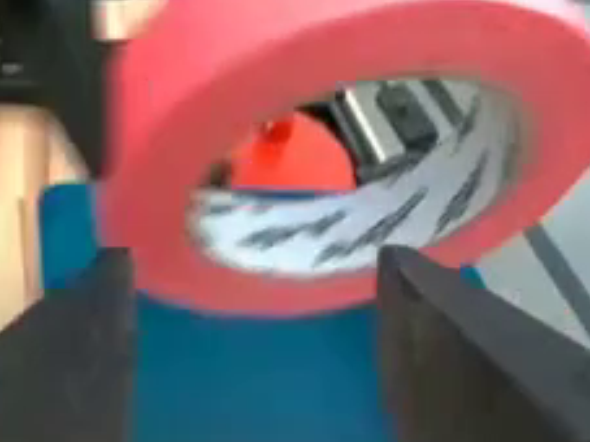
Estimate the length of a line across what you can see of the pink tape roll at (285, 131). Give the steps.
Actual span ~ 10.5 cm
Opposite edges: (99, 201), (582, 21)
Span in pixels = sqrt((582 - 99)**2 + (201 - 21)**2) = 515 px
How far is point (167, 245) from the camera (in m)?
0.20
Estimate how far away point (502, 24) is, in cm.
16.0
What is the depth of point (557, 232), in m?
2.01
